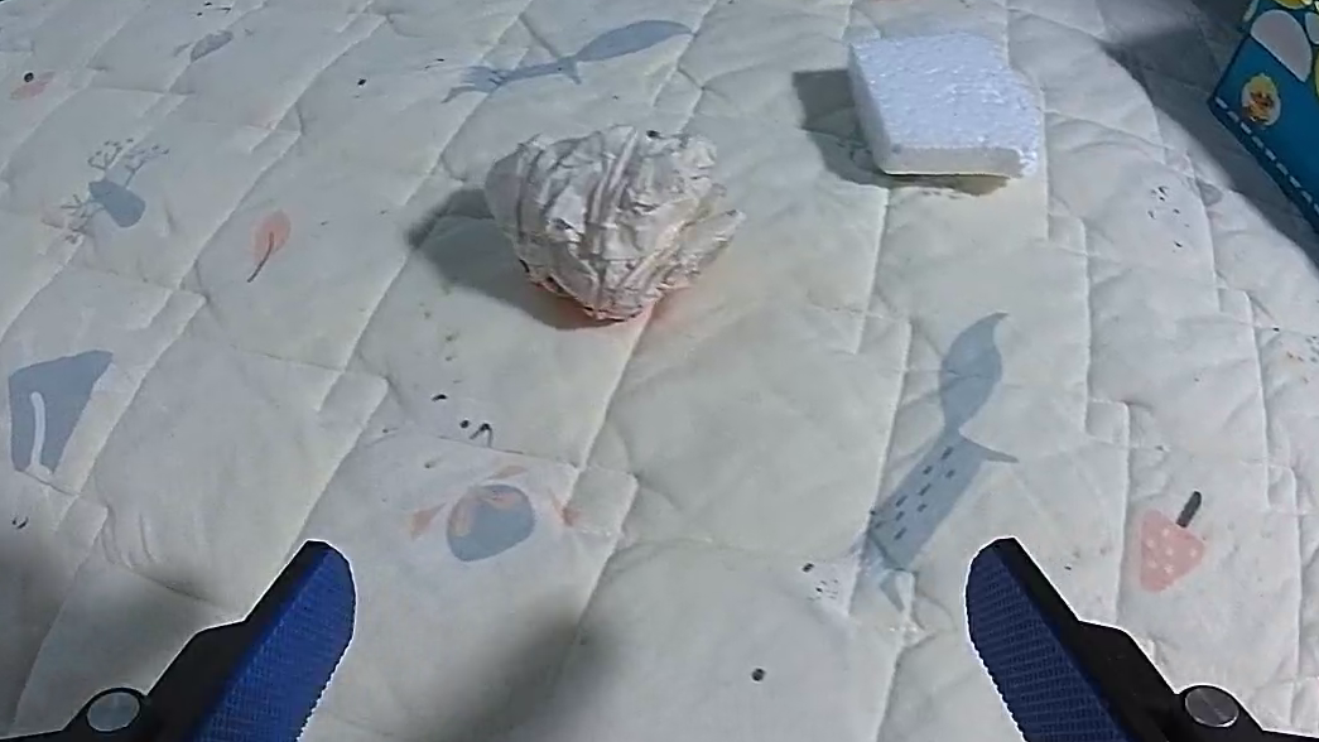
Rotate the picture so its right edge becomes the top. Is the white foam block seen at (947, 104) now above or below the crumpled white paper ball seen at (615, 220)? Above
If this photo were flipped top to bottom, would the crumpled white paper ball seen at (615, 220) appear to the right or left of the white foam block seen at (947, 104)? Left
